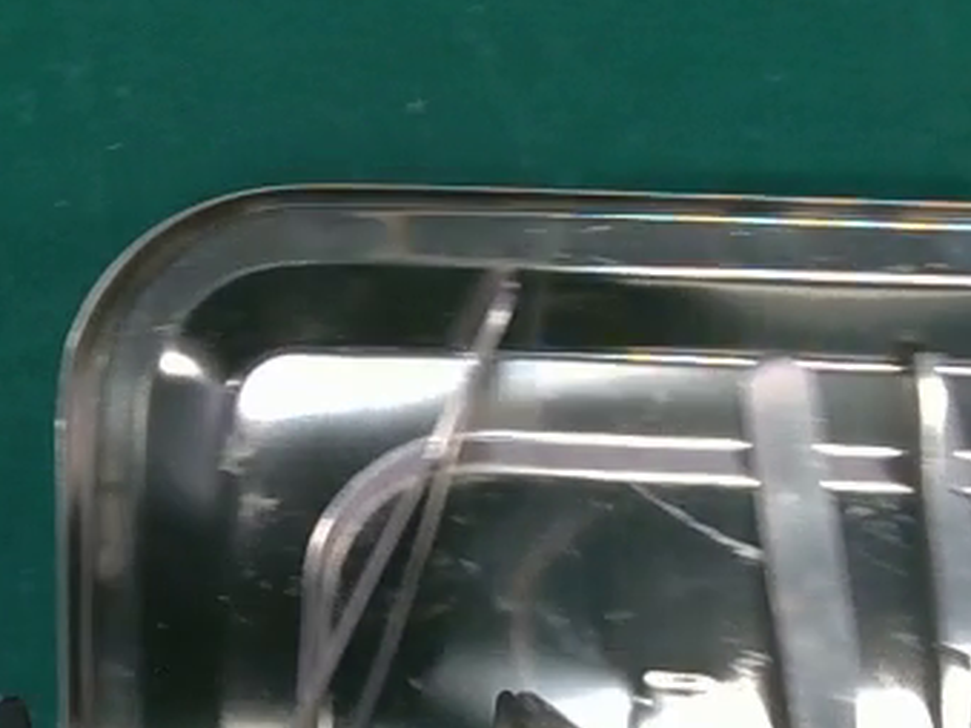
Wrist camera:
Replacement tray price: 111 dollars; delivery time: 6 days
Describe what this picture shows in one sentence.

A shiny metal tray with rounded corners sits on a green surface, holding several slender silver metal instruments.

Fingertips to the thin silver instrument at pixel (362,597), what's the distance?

around 32 mm

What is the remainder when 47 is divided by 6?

The remainder is 5.

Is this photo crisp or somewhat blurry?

Somewhat blurry

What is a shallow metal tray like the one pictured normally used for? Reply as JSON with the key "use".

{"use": "holding and carrying small items or tools"}

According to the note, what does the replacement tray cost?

111 dollars

